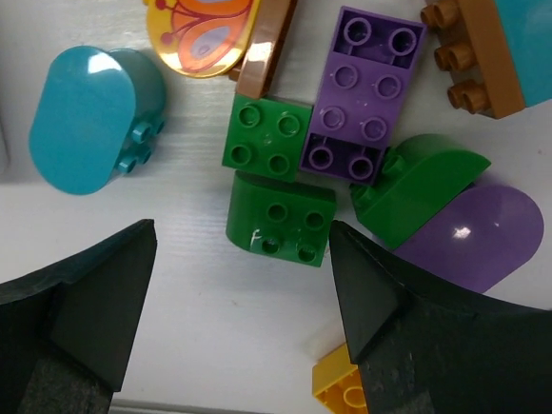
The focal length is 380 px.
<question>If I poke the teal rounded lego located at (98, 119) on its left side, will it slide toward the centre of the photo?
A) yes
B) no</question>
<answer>A)</answer>
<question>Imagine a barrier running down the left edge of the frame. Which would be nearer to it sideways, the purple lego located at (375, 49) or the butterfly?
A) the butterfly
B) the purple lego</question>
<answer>A)</answer>
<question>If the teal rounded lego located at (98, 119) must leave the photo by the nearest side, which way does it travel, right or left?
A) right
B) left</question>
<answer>B)</answer>
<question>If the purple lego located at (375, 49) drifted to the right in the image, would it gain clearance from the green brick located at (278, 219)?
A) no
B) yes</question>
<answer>B)</answer>
